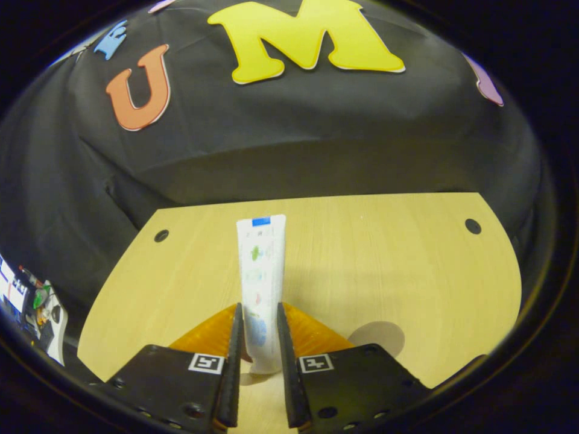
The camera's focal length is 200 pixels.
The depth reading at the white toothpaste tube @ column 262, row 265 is 13.0 cm.
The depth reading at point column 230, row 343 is 8.1 cm.
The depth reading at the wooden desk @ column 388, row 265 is 31.7 cm.
